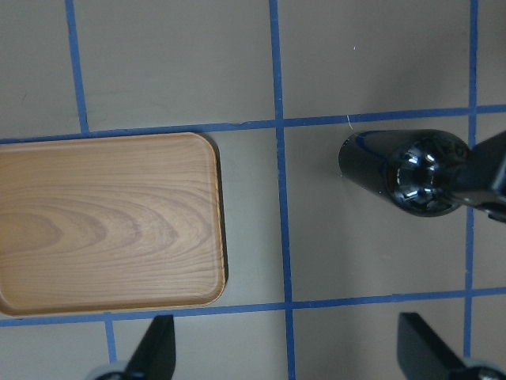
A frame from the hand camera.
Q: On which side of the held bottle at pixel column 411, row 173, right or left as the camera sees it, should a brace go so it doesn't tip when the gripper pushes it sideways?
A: right
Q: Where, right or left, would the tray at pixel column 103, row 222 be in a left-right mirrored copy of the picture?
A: right
